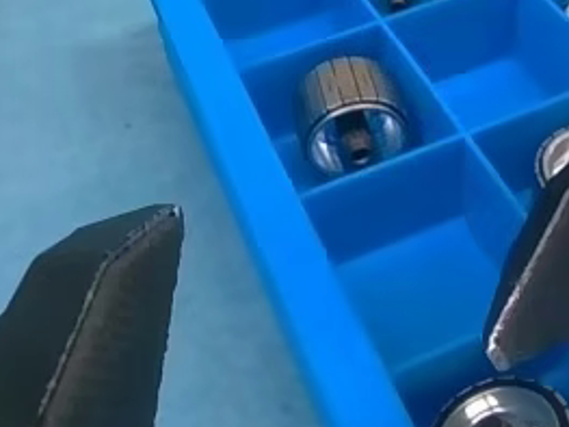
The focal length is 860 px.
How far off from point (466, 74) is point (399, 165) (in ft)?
0.232

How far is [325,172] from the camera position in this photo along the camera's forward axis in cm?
26.1

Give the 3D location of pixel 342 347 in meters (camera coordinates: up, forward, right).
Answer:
(-0.028, 0.180, 0.012)

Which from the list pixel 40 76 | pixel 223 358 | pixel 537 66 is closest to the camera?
pixel 223 358

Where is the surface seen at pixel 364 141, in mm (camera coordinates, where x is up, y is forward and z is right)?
(22, 260, 25)

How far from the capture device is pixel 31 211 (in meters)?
0.294

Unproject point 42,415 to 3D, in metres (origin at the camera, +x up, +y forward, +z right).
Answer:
(-0.015, 0.066, -0.018)

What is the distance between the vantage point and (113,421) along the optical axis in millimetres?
79

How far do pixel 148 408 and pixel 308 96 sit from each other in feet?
0.606

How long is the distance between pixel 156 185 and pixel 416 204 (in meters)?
0.094

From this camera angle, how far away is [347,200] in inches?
9.33

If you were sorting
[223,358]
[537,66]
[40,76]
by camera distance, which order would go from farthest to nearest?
[40,76]
[537,66]
[223,358]

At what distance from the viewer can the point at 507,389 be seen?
19.7 cm

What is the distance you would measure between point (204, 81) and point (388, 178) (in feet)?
0.193

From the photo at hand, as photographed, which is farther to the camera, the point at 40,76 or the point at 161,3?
the point at 40,76

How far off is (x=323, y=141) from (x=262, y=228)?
6.4 centimetres

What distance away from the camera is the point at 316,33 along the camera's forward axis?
1.013ft

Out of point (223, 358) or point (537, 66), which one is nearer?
point (223, 358)

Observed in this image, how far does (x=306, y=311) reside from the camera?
18.7cm

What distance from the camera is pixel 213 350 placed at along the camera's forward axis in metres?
0.248

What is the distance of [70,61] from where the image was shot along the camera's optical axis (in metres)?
0.342

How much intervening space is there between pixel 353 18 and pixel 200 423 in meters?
0.143
